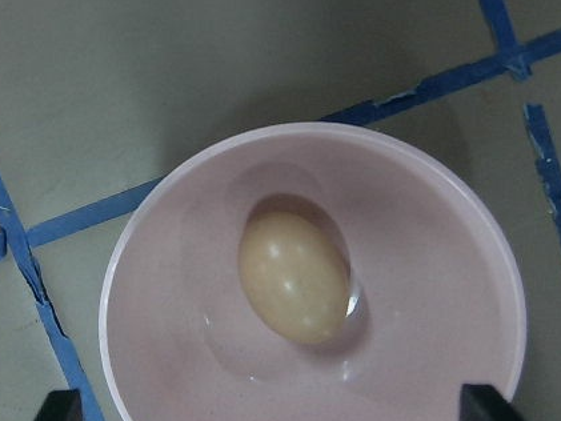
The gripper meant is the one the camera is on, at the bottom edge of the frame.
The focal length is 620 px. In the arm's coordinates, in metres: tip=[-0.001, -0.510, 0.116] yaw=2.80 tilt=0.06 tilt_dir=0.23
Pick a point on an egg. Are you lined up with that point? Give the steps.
Egg: at (292, 272)
Going straight down, the gripper lands at: (260, 292)
Offset right in the image ≈ 0.013 m
Offset up in the image ≈ 0.009 m
Image right, in the arm's axes = (cos(yaw), sin(yaw)) = (cos(2.80), sin(2.80)) = (-0.942, 0.335)
Image up, in the arm's axes = (-sin(yaw), cos(yaw)) = (-0.335, -0.942)
Move = offset right × image right + offset up × image up = 0.013 × (-0.942, 0.335) + 0.009 × (-0.335, -0.942) = (-0.015, -0.004) m
New position = tip + move = (-0.001, -0.510) + (-0.015, -0.004) = (-0.016, -0.514) m
Distance to move = √((-0.015)² + (-0.004)²) = 0.016 m
Lined up (within 0.02 m)? 0.016 < 0.02, so yes
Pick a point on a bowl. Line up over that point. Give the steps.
Bowl: at (245, 413)
Going straight down, the gripper lands at: (260, 292)
Offset right in the image ≈ -0.006 m
Offset up in the image ≈ -0.057 m
Image right, in the arm's axes = (cos(yaw), sin(yaw)) = (cos(2.80), sin(2.80)) = (-0.942, 0.335)
Image up, in the arm's axes = (-sin(yaw), cos(yaw)) = (-0.335, -0.942)
Move = offset right × image right + offset up × image up = -0.006 × (-0.942, 0.335) + (-0.057) × (-0.335, -0.942) = (0.025, 0.052) m
New position = tip + move = (-0.001, -0.510) + (0.025, 0.052) = (0.024, -0.458) m
Distance to move = √(0.025² + 0.052²) = 0.058 m
Lined up before moving (within 0.02 m)? 0.058 ≥ 0.02, so no
